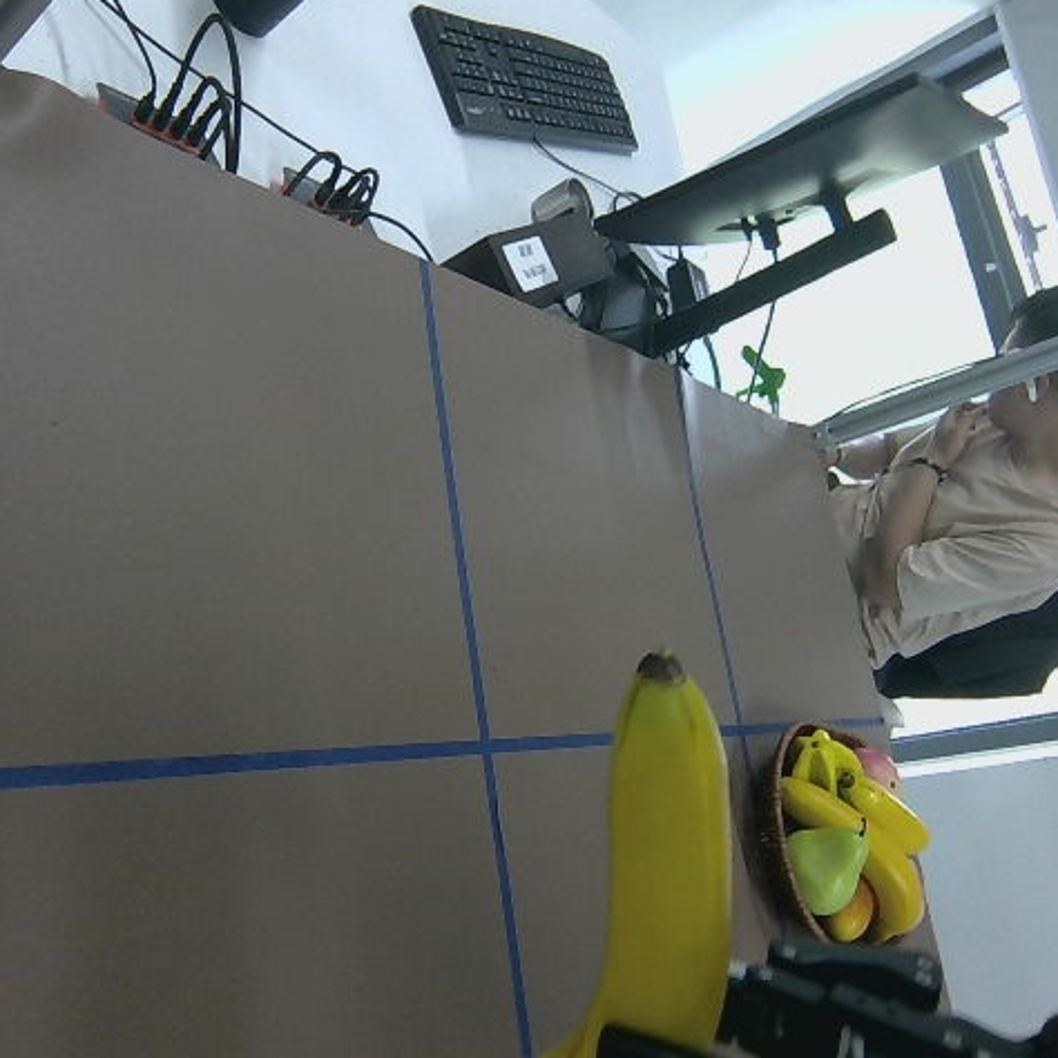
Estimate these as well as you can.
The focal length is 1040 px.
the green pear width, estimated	6 cm.
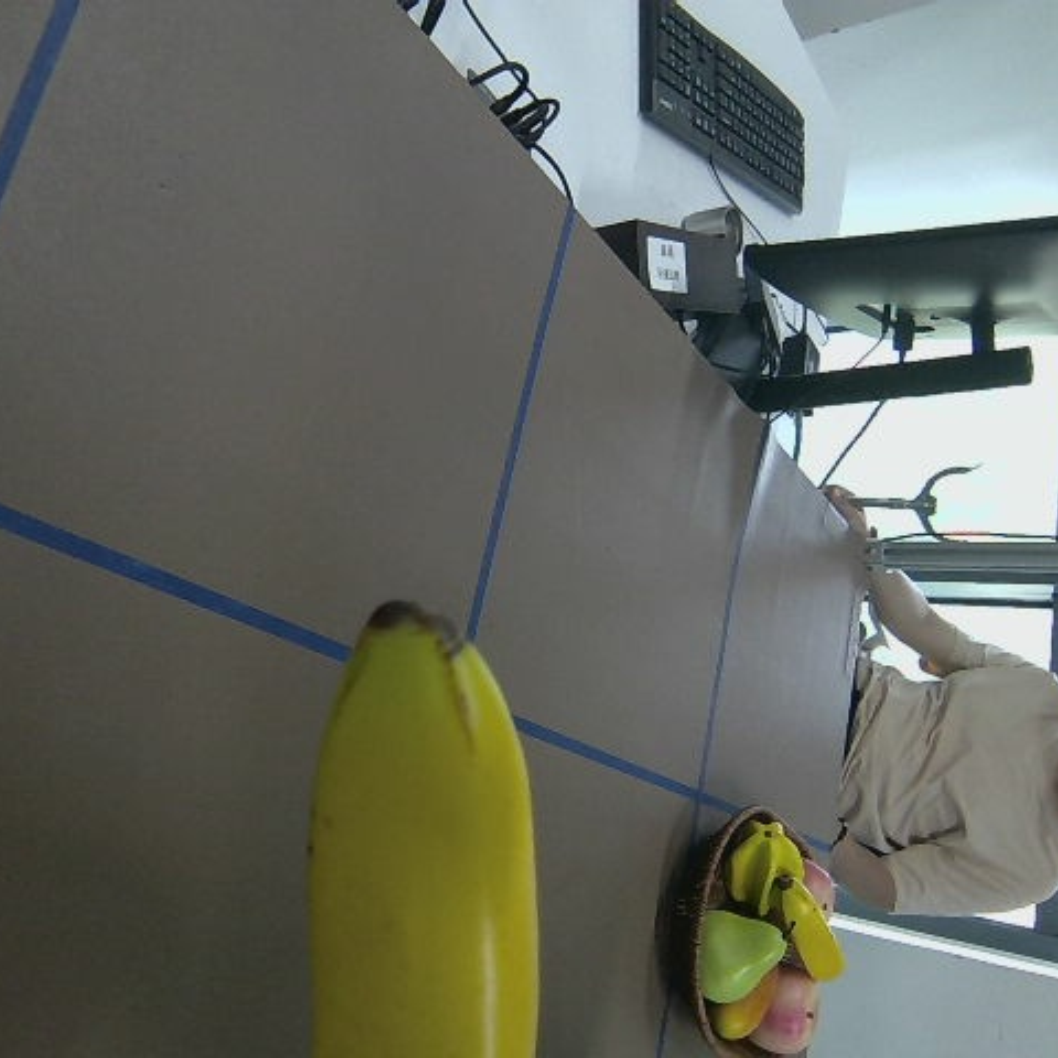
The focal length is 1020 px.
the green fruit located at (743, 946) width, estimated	7 cm.
